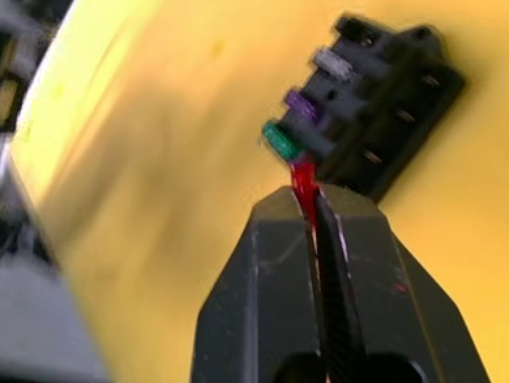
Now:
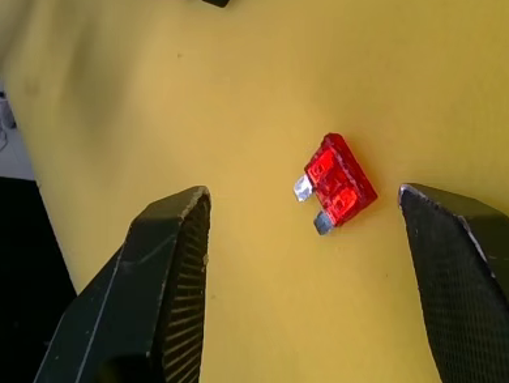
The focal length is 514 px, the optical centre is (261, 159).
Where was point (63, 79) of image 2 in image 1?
[146, 268]
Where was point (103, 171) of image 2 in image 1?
hidden
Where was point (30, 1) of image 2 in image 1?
[102, 193]
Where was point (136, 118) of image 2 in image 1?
hidden
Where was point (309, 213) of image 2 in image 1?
out of view
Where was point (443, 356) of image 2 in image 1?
on the gripper
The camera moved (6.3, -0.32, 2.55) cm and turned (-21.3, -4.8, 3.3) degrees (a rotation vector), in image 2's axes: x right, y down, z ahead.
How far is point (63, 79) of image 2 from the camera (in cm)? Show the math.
In image 1: (146, 268)
Lens distortion: small
With the camera's turn undone = (146, 268) rotated by (21.3, 4.8, -3.3) degrees = (193, 79)
Shift in x = 193 - 63 = 130 px
Pixels from centre = 193 - 261 = -68 px
Depth = (focal length × move right - pixels from centre × move ahead) / shift = (514 × 6.3 - (-68) × 2.55) / 130 = (3238.2 - (-173.4)) / 130 = 3411.6 / 130 = 26.2 cm
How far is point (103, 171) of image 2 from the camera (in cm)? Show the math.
In image 1: hidden, so can't triangulate
Depth ≈ 21.7 cm
